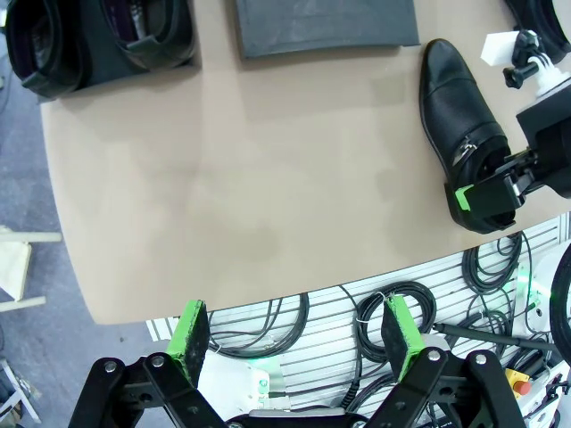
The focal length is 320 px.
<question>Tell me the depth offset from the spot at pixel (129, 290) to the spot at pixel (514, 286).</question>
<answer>21.8 cm.</answer>
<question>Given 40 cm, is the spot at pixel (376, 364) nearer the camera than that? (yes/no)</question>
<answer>no</answer>
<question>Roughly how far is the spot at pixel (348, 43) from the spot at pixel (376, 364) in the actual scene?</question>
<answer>~59.7 cm</answer>
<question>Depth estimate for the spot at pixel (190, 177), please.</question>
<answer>The spot at pixel (190, 177) sits about 39.7 cm away.</answer>
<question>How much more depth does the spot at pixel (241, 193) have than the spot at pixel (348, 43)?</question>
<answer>7.7 cm, approximately.</answer>
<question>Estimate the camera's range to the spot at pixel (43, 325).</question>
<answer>That's 130.3 cm.</answer>
